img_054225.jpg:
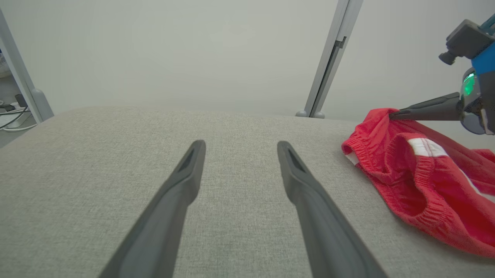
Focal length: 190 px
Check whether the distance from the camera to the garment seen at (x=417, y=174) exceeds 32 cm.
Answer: no
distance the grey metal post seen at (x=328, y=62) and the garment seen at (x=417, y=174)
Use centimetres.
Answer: approx. 51.6 cm
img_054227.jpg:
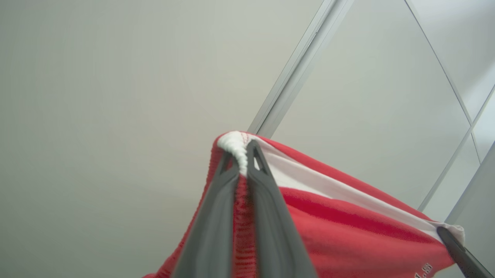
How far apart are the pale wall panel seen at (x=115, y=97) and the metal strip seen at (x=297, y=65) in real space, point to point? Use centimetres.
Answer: approx. 38.5 cm
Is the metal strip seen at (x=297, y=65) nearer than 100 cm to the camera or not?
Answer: yes
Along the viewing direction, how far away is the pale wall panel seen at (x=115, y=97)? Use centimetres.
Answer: approx. 34.0 cm
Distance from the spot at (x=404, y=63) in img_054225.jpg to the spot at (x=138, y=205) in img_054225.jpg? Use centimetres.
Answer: approx. 81.9 cm
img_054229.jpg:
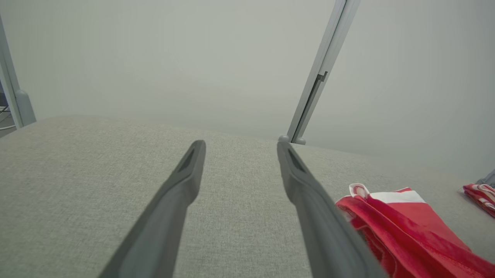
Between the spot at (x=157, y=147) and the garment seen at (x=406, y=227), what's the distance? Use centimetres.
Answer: approx. 35.2 cm
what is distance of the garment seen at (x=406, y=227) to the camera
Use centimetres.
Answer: approx. 19.8 cm
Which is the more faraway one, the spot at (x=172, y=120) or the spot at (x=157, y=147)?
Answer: the spot at (x=172, y=120)
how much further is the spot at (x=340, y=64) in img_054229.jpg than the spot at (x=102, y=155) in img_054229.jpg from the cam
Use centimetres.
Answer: approx. 35.0 cm
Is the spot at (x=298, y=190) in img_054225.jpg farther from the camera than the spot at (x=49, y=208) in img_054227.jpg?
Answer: no
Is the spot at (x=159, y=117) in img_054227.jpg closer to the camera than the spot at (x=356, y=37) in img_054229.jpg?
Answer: yes
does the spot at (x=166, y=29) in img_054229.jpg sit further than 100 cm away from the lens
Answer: no
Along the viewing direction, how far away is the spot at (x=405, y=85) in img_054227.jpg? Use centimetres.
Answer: approx. 56.6 cm
